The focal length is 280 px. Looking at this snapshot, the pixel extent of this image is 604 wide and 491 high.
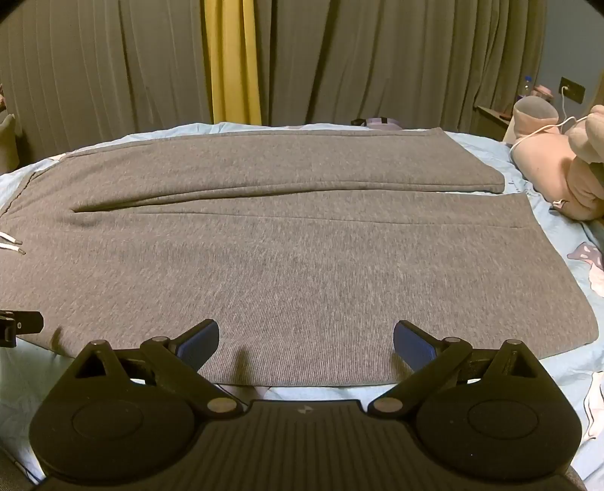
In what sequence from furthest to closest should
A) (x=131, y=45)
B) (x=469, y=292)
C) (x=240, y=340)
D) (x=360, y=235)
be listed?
(x=131, y=45)
(x=360, y=235)
(x=469, y=292)
(x=240, y=340)

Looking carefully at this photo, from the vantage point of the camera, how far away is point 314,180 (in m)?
0.33

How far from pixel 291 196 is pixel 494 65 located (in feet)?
4.71

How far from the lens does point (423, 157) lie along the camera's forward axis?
0.41 meters

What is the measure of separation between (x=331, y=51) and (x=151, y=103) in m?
0.85

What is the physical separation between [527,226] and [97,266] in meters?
0.50

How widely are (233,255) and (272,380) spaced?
11.6cm

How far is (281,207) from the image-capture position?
292 mm

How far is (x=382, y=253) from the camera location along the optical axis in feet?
0.80

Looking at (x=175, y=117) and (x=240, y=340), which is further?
(x=175, y=117)

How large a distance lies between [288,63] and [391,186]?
3.304ft

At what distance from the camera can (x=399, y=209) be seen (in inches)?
11.61

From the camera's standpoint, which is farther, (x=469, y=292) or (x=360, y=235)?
(x=360, y=235)

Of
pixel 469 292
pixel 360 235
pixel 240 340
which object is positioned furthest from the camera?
pixel 360 235

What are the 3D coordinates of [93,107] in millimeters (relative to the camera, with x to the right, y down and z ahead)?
(-1059, -767, 967)

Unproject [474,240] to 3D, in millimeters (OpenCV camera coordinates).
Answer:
(183, -21, 262)

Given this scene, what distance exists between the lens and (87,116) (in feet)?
3.24

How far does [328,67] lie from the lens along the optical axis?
3.327 ft

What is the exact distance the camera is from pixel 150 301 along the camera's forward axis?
7.63 inches

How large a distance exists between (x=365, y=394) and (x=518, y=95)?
1.64 meters

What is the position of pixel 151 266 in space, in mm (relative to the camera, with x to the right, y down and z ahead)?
(-133, 5, 222)

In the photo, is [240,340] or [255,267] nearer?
[240,340]

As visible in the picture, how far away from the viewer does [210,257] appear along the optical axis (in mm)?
230
